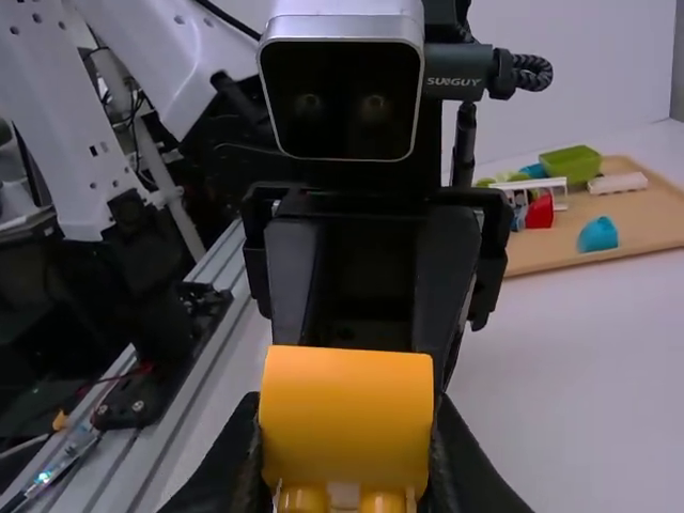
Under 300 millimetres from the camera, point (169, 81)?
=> Yes
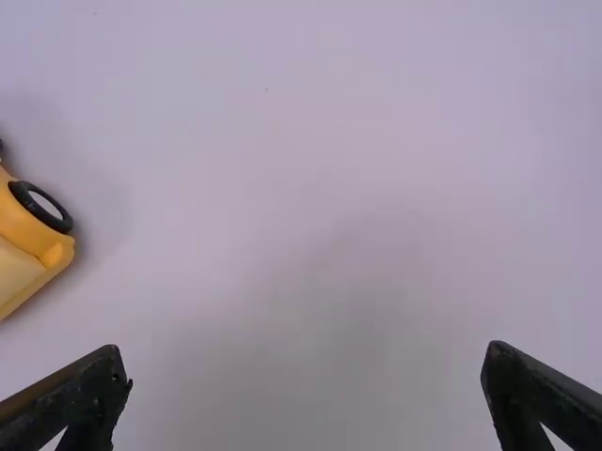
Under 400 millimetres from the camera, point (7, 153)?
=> Yes
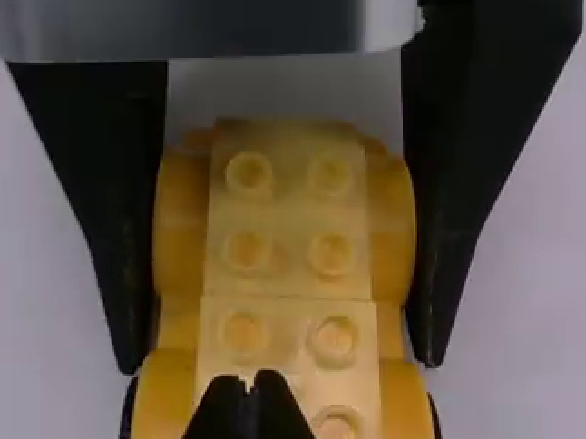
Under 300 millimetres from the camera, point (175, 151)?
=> Yes
